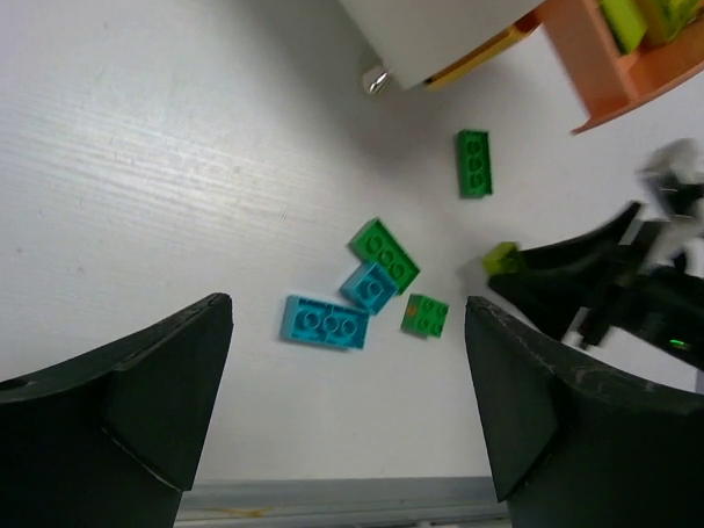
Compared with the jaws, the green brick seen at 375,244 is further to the right in the image.
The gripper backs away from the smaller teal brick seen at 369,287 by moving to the left.
